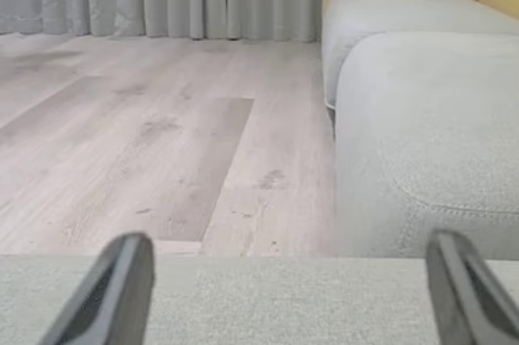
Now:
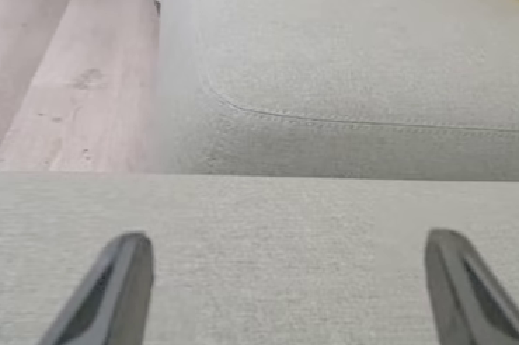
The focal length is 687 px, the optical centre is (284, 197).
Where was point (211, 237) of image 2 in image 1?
[425, 303]
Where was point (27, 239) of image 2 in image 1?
[294, 302]
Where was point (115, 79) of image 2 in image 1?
[295, 178]
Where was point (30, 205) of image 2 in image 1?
[289, 279]
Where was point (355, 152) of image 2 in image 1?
out of view
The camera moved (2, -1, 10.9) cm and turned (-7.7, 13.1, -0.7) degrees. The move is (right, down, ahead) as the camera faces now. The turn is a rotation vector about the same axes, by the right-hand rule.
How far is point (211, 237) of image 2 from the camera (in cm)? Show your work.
Match in image 1: (425, 303)
Lens distortion: small
With the camera's turn undone = (425, 303) rotated by (7.7, -13.1, 0.7) degrees = (264, 209)
Shift in x = 264 - 211 = 53 px
Pixels from centre = 264 - 284 = -20 px
Depth = (focal length · move right - pixels from centre · move ahead) / shift = (687 · 2 - (-20) · 10.9) / 53 = (1374 - (-218)) / 53 = 1592 / 53 = 30.0 cm
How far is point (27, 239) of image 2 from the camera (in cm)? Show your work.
Match in image 1: (294, 302)
Lens distortion: small
With the camera's turn undone = (294, 302) rotated by (7.7, -13.1, 0.7) degrees = (134, 209)
Shift in x = 134 - 27 = 107 px
Pixels from centre = 134 - 284 = -150 px
Depth = (focal length · move right - pixels from centre · move ahead) / shift = (687 · 2 - (-150) · 10.9) / 107 = (1374 - (-1635)) / 107 = 3009 / 107 = 28.1 cm
